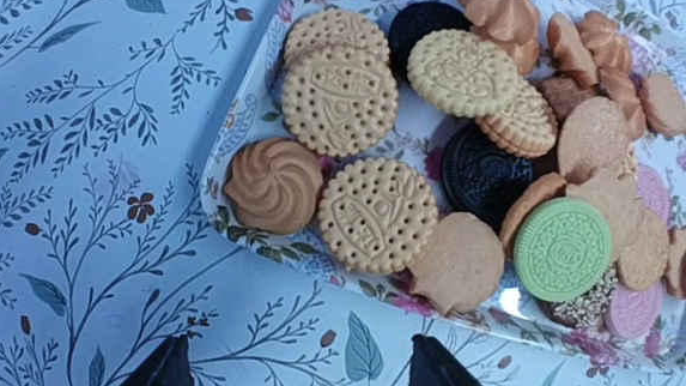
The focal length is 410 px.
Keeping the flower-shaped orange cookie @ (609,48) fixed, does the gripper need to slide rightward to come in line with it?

yes

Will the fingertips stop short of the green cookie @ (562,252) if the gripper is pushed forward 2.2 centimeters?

yes

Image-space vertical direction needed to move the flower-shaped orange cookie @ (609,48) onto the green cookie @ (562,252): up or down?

down

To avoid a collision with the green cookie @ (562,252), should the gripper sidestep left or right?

left

